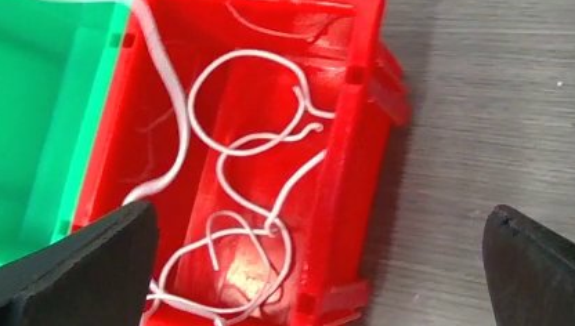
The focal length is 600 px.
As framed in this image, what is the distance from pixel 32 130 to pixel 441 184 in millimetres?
252

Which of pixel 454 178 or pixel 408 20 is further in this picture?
pixel 408 20

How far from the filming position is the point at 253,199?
1.049ft

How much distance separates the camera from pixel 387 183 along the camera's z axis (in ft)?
0.97

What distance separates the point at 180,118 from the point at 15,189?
0.450 feet

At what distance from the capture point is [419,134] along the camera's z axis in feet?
0.96

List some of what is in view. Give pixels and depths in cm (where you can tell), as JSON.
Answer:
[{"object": "white cable", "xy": [285, 252]}, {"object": "red bin", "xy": [361, 154], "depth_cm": 24.9}, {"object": "green bin", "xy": [13, 112], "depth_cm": 36.5}]

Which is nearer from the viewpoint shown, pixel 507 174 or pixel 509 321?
pixel 509 321

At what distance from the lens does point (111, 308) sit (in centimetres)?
12.3

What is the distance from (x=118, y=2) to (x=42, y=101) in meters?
0.13

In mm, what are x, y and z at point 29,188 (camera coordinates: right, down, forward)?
(-161, 16, 386)

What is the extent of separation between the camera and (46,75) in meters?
0.38

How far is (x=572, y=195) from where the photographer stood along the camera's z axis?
259 millimetres

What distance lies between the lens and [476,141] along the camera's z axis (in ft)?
0.92

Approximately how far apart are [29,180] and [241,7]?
0.20 m

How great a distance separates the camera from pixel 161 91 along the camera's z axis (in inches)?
11.53

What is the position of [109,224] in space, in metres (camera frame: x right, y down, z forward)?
(-0.037, 0.013, 0.128)

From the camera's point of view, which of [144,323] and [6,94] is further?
[6,94]
